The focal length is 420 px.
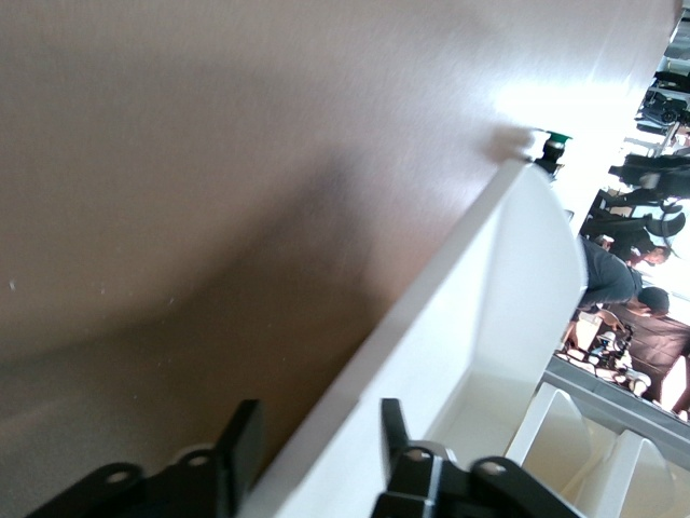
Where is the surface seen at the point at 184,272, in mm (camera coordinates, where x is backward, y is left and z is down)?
(-199, 78, 4)

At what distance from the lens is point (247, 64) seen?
17.9 centimetres

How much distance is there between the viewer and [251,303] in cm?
24.4

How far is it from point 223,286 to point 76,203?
3.41 inches

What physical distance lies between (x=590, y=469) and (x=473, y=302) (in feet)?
0.632

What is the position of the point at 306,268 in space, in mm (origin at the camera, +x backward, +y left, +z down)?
(-271, 27, 3)

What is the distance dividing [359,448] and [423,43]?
243 mm

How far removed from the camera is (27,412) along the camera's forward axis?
0.166 metres

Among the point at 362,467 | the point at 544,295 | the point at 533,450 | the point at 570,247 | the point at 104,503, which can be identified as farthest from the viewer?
the point at 533,450

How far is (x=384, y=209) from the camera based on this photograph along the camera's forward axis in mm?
317

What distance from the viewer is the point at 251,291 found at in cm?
24.0

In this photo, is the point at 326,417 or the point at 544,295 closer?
the point at 326,417

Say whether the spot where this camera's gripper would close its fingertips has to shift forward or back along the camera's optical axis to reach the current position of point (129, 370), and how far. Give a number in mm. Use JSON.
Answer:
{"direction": "forward", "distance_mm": 33}

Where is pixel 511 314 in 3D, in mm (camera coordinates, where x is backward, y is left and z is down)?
(-315, -123, 38)

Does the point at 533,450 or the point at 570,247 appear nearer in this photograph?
the point at 570,247

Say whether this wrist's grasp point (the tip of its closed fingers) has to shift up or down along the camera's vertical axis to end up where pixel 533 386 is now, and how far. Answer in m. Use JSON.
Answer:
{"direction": "down", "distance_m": 0.045}

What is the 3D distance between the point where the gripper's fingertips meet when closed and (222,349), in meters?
0.100

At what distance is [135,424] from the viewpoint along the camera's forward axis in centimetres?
21.3

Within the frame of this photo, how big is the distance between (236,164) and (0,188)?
0.294 ft

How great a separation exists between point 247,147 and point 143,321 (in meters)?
0.094

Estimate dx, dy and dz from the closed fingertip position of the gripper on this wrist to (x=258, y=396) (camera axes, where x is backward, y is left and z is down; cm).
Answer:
(-12.4, 5.2, 3.0)

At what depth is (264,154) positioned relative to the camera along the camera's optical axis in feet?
0.678

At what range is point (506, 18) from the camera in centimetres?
34.3

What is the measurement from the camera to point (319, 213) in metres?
0.259

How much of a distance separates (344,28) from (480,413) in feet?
1.105

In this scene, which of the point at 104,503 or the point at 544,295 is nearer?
the point at 104,503

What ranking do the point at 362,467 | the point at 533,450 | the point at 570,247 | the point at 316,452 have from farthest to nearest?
the point at 533,450
the point at 570,247
the point at 362,467
the point at 316,452
